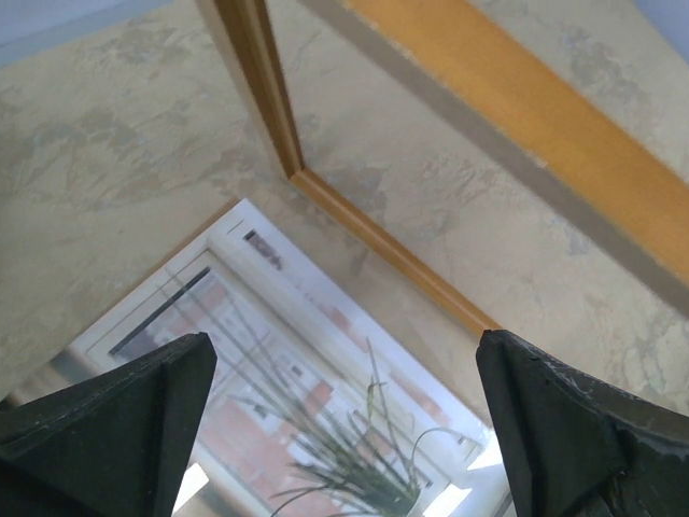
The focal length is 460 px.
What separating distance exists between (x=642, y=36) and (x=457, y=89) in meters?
0.681

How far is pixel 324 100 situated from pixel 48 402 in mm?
432

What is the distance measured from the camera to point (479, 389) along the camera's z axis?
417mm

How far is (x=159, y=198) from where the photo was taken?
415 mm

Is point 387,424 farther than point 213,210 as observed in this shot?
No

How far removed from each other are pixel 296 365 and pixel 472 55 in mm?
323

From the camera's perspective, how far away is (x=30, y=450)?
0.072 m

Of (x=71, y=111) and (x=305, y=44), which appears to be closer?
(x=71, y=111)

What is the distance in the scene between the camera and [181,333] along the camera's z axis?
0.382m

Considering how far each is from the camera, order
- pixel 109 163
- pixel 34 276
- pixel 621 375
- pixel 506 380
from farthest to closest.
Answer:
pixel 621 375 > pixel 109 163 > pixel 34 276 > pixel 506 380

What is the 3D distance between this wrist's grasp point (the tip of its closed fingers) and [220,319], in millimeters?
265

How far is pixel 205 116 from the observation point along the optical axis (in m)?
0.447

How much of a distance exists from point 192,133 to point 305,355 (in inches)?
9.11

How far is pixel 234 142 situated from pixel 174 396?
360 mm

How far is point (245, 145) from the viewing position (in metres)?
0.446

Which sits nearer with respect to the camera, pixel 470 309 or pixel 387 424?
pixel 387 424

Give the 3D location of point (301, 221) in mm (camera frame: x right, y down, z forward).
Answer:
(-39, -34, 434)

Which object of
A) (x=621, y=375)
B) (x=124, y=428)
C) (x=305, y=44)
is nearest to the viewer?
(x=124, y=428)

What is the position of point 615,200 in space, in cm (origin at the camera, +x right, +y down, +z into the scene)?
(6.3, -1.3, 10.3)

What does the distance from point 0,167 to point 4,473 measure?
1.380ft

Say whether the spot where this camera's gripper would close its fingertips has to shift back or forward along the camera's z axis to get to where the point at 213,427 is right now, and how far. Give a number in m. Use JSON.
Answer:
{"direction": "forward", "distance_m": 0.217}

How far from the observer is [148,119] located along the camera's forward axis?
1.430ft

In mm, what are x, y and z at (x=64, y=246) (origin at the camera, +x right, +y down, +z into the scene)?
(-228, -10, 389)

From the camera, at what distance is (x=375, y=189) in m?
0.458

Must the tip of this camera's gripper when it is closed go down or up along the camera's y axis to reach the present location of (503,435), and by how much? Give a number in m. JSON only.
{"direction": "down", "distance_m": 0.026}

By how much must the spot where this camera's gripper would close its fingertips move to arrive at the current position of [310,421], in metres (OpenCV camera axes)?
(-0.028, 0.107, 0.231)

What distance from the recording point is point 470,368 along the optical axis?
1.381ft
